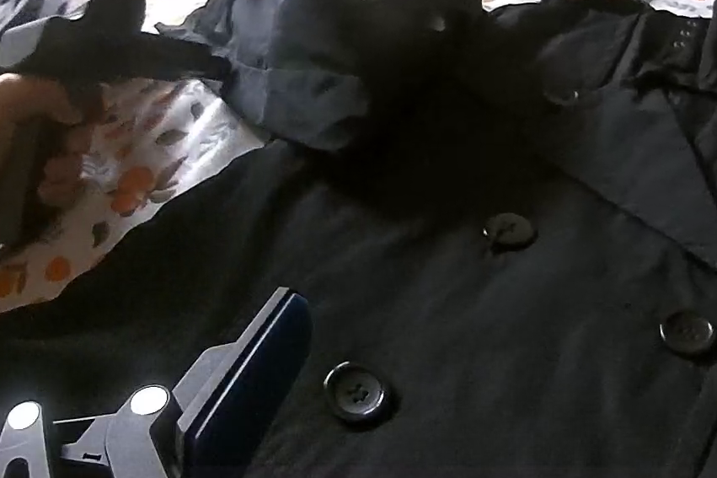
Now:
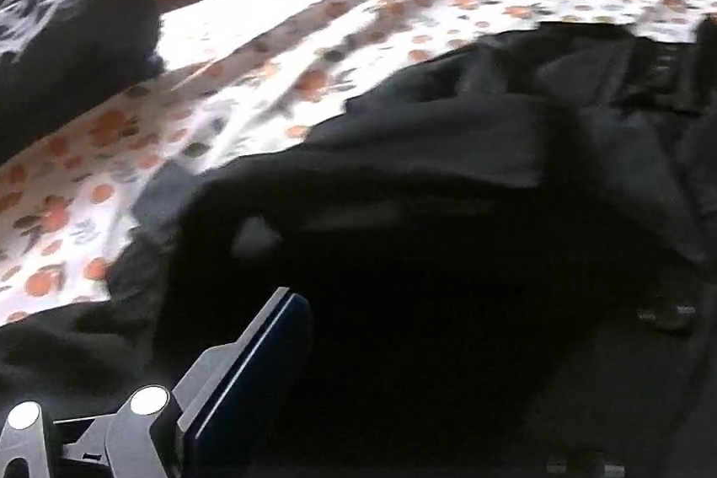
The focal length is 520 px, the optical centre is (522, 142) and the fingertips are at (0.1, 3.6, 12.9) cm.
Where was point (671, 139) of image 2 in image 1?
[692, 124]
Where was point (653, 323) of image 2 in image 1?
[675, 343]
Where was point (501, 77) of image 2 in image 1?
[506, 54]
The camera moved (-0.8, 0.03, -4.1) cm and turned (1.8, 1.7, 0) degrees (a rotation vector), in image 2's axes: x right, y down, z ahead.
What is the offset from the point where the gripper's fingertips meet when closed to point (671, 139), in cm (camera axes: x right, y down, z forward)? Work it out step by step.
Same point in image 1: (692, 124)
Lens distortion: small
Without the rotation = (692, 124) rotated by (-1.8, -1.7, 0) degrees = (675, 140)
Parallax in x = 675 − 671 = 4 px, too small to triangulate
Depth by eye ≈ 36.6 cm
Right of the camera ≈ 10.8 cm
Down from the camera ≈ -0.2 cm
Offset = (right, down, depth) − fingertips = (10.8, -0.2, 36.6) − (0.1, 3.6, 12.9) = (10.7, -3.8, 23.7) cm
If I closed now, would that point be between the fingertips? no
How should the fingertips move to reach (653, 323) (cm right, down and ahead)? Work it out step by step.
Same point in image 1: (675, 343)
Lens distortion: too large to triangulate
Depth by eye ≈ 22.8 cm
Right of the camera ≈ 6.1 cm
Down from the camera ≈ 8.5 cm
Offset = (right, down, depth) − fingertips = (6.1, 8.5, 22.8) − (0.1, 3.6, 12.9) = (6.0, 4.9, 9.9) cm
If I closed now, would that point be between the fingertips? no
